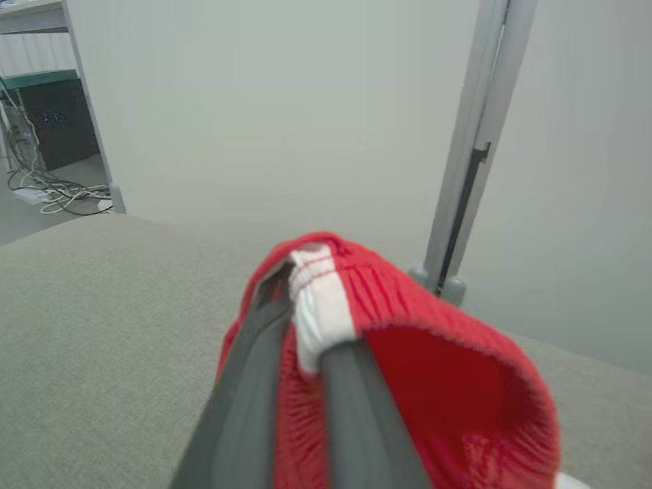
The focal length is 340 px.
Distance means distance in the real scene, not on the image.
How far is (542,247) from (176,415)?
22.73 inches

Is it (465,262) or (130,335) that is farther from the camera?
(465,262)

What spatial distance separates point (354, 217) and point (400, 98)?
24.1 centimetres

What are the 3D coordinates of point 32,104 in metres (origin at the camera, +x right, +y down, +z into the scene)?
(-1.579, -0.754, 1.634)

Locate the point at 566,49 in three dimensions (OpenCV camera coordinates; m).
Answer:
(0.311, -0.253, 0.432)

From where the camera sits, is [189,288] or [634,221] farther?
[634,221]

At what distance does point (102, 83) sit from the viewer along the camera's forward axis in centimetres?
84.4

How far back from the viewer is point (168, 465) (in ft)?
0.726

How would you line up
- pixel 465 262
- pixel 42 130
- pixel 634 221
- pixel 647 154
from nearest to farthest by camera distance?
1. pixel 647 154
2. pixel 634 221
3. pixel 465 262
4. pixel 42 130

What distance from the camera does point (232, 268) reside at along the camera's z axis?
438 mm

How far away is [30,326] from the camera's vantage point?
32.2 cm

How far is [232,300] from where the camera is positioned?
0.374 metres

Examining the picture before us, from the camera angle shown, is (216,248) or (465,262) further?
(465,262)

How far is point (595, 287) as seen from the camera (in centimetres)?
54.8

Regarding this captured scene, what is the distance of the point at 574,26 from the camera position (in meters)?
0.417

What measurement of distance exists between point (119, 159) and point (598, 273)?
1.184 meters

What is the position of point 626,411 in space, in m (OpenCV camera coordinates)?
(0.257, 0.143, 0.286)

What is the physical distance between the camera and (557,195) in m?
0.514

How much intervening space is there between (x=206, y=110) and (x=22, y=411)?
658 mm

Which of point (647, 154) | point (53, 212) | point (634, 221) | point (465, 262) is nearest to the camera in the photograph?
point (647, 154)

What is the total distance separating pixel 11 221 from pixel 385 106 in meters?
1.730

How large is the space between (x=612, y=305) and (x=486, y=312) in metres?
0.191

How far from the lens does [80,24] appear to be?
2.565ft
